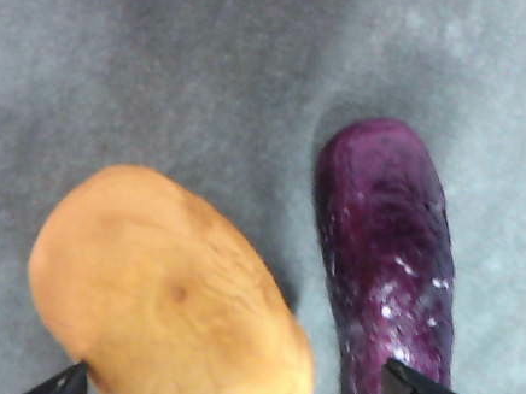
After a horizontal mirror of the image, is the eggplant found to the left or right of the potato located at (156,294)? left
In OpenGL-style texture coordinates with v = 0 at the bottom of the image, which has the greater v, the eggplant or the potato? the eggplant
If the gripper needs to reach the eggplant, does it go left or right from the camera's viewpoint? right
